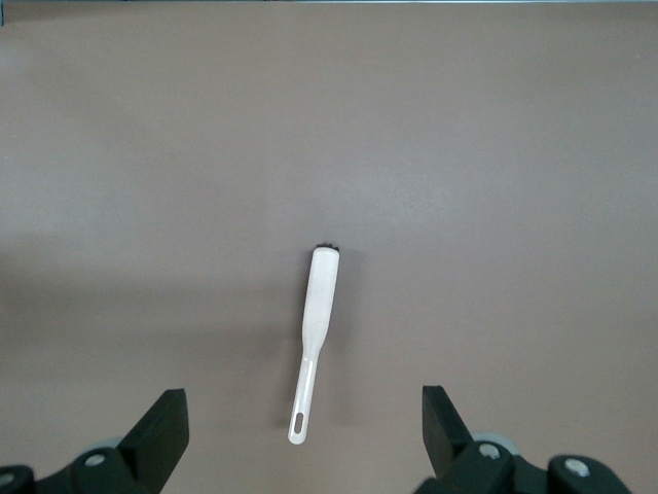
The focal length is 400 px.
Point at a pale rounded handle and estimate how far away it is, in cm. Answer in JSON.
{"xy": [298, 429], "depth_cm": 60.9}
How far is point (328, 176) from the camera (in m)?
0.618
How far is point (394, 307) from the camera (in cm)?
63.2
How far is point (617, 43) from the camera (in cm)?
60.2
